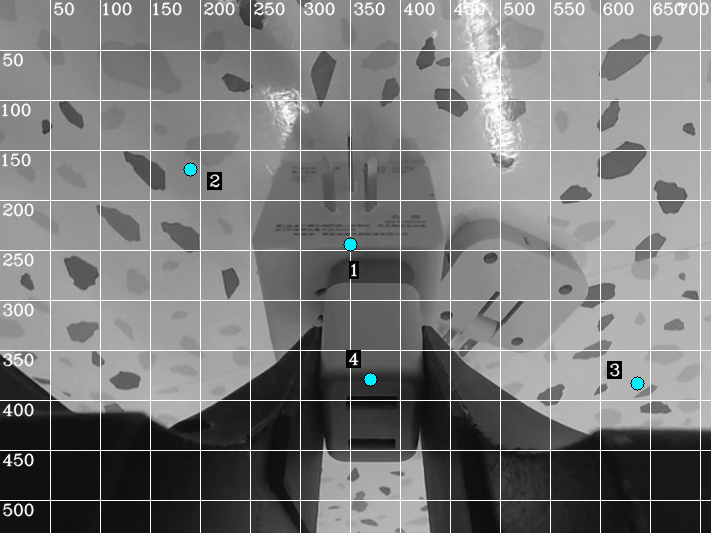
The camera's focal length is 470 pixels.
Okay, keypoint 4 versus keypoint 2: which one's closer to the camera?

Keypoint 4

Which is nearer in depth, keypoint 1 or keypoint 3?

Keypoint 1

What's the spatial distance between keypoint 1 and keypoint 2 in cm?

~8.8 cm

